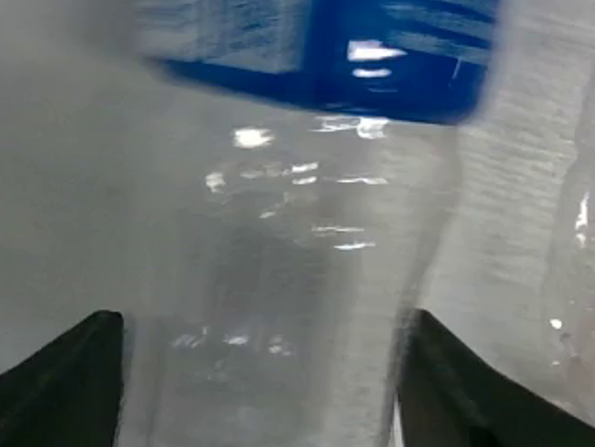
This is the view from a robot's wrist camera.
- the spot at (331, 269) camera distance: 15.9 cm
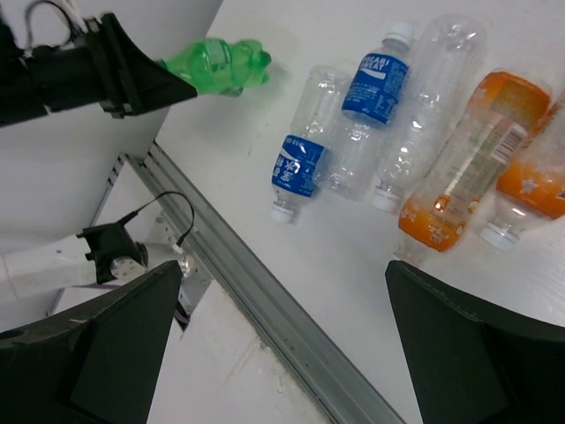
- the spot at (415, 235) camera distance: 34.7 cm
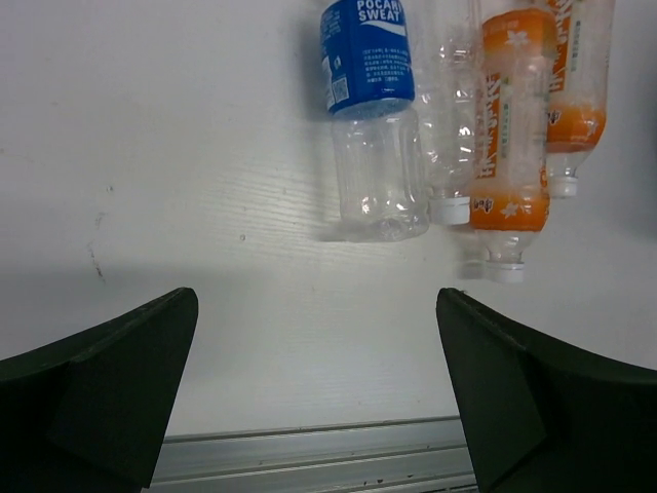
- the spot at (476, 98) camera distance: 32.8 cm
